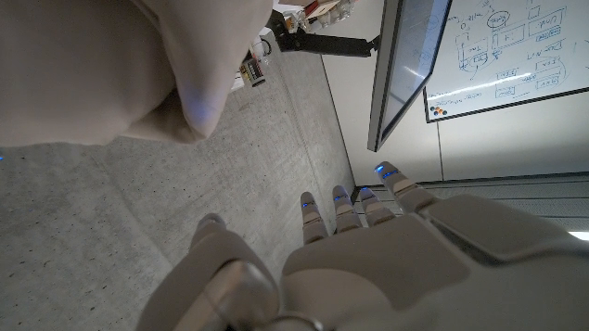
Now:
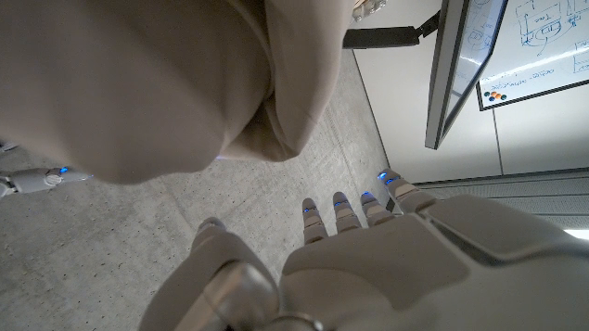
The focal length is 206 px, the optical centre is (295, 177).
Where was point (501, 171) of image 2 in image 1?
[442, 177]
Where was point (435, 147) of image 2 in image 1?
[375, 150]
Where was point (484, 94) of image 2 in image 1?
[430, 108]
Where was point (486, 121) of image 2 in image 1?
[431, 132]
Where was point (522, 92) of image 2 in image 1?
[459, 109]
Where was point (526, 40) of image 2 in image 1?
[462, 65]
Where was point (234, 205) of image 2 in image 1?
[190, 200]
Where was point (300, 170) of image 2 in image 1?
[263, 167]
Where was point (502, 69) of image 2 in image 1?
[444, 88]
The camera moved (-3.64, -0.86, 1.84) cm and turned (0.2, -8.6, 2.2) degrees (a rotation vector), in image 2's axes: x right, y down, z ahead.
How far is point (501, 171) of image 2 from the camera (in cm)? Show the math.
In image 1: (442, 177)
Lens distortion: small
Corrected for the turn = (442, 177) rotated by (-0.2, 8.6, -2.2) degrees = (495, 171)
Disparity in x = 495 - 501 = -6 px, too small to triangulate
Depth by eye ~ 175.8 cm
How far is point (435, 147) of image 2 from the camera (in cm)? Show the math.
In image 1: (375, 150)
Lens distortion: small
Corrected for the turn = (375, 150) rotated by (-0.2, 8.6, -2.2) degrees = (412, 145)
Disparity in x = 412 - 435 = -23 px
Pixels from centre = 412 - 295 = 117 px
Depth = (focal length * move right - pixels from centre * move ahead) / disparity = (206 * (-3.64) - 117 * 1.84) / (-23) = (-749.84 - 215.28) / (-23) = -965.12 / (-23) = 42.0 cm
